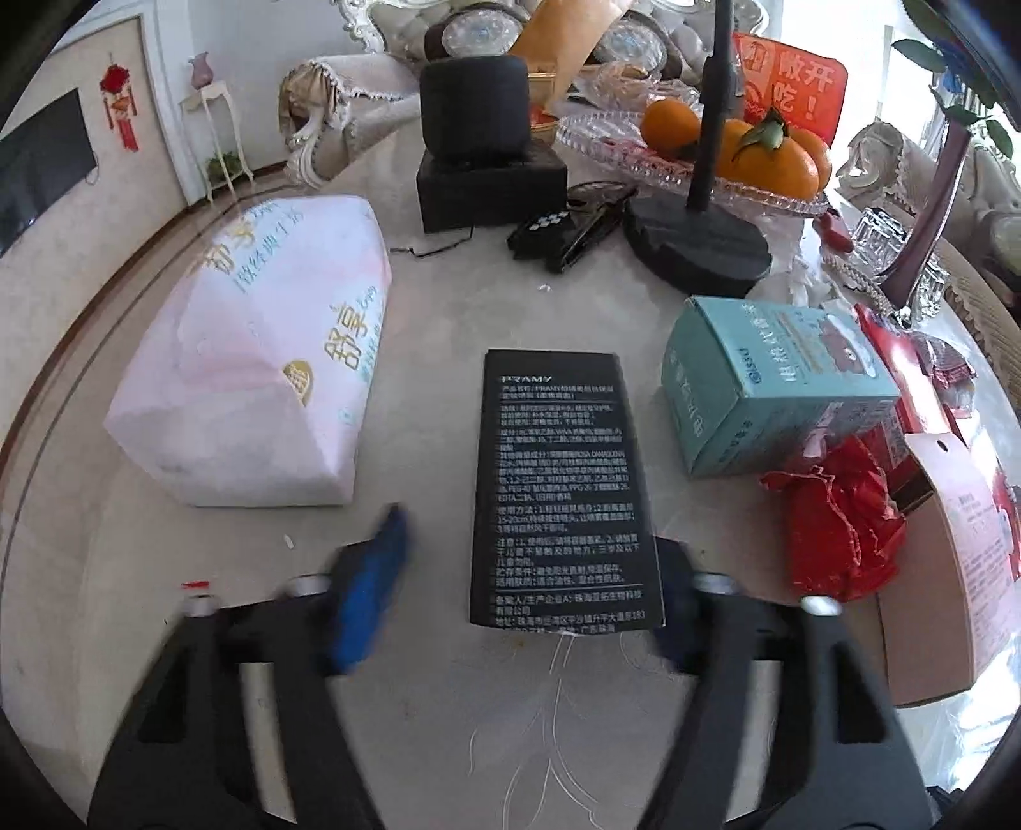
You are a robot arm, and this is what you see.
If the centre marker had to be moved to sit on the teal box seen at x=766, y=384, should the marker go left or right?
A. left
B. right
B. right
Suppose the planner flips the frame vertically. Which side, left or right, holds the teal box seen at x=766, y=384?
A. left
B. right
B. right
